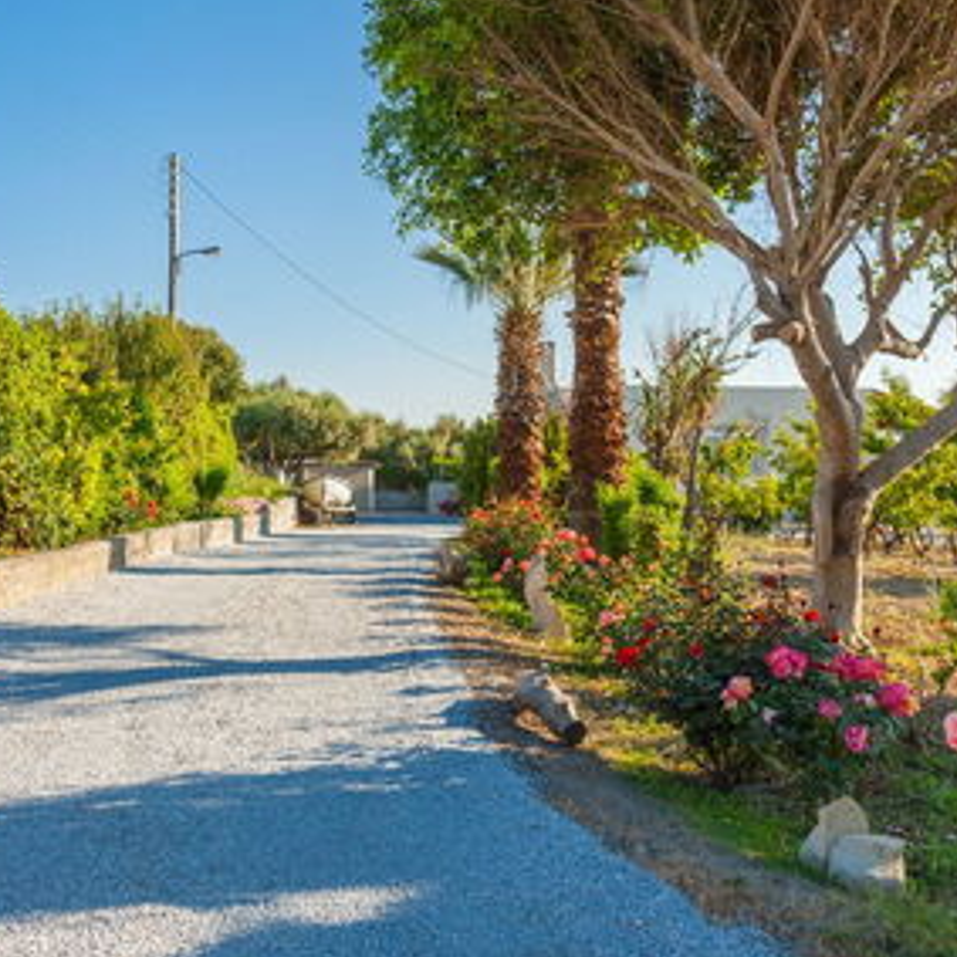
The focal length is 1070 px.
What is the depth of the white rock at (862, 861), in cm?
420.3
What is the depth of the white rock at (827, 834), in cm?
441.4
